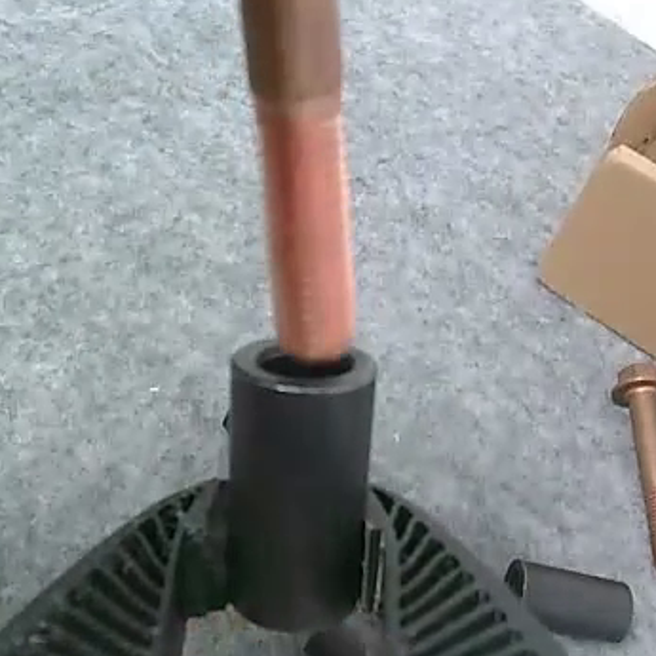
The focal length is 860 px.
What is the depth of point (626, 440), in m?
0.307
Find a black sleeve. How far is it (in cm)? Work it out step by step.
Pixel: (297, 478)
Opposite edges: (287, 632), (302, 362)
Size in the image = sqrt((302 - 287)^2 + (632 - 362)^2) = 270 px
Real size: about 3.9 cm
Distance = focal length * real size / size in the image = 860 * 3.9 / 270 = 12.4 cm
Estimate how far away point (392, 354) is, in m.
0.306
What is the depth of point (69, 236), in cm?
30.6
